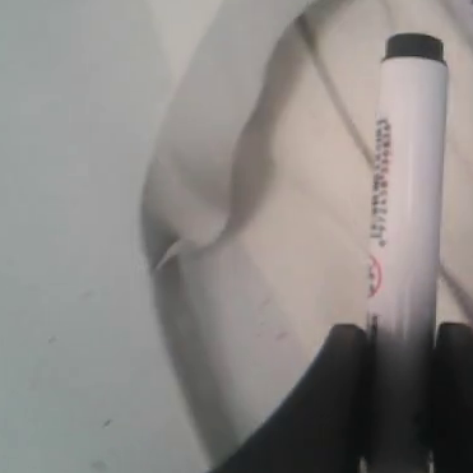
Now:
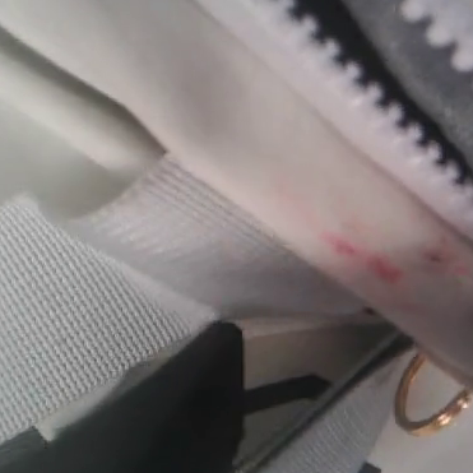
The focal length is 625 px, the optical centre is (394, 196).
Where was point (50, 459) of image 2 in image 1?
on the gripper
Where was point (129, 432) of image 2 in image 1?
on the gripper
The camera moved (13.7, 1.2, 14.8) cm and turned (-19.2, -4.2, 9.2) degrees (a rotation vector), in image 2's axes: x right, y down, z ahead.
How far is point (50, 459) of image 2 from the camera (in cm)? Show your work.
Match in image 1: it moves with the camera, so can't triangulate
Depth by eye ≈ 7.0 cm
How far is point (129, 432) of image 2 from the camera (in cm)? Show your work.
Match in image 1: it moves with the camera, so can't triangulate
Depth by eye ≈ 7.7 cm
